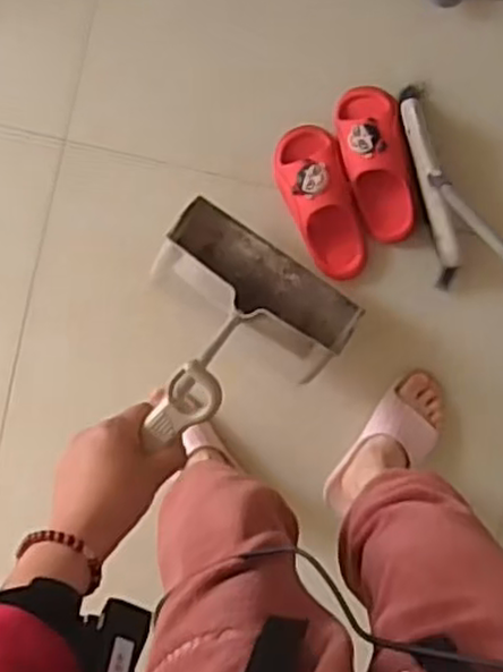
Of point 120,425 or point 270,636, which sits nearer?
point 120,425

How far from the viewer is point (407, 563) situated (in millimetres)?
732

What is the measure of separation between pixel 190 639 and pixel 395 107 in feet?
2.68

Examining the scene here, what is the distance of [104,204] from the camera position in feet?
4.30

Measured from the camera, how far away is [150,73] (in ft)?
4.13

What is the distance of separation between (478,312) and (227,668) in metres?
0.81

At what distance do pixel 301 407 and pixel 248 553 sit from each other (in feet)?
1.86

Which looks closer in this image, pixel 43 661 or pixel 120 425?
pixel 43 661

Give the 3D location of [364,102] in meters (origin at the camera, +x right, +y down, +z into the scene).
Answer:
(0.172, -0.357, 1.174)

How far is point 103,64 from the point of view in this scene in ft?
4.08

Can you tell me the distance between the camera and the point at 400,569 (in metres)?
0.73

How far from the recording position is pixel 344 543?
0.96m

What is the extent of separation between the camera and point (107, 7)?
122.7 cm

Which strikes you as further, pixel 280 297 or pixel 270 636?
pixel 280 297

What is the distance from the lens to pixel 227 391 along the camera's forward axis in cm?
125.9

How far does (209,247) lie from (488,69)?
0.53 metres

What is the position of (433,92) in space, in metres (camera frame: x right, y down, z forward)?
(0.295, -0.395, 1.239)

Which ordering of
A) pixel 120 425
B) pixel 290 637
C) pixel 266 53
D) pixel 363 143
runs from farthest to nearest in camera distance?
pixel 266 53 → pixel 363 143 → pixel 290 637 → pixel 120 425

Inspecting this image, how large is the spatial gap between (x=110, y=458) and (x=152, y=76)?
35.00 inches

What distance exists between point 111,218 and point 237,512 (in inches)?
26.21

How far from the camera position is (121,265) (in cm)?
135.3

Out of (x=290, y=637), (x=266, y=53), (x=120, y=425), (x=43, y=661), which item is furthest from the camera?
(x=266, y=53)

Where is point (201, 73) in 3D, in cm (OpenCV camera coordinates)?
(-8.3, -43.0, 126.8)
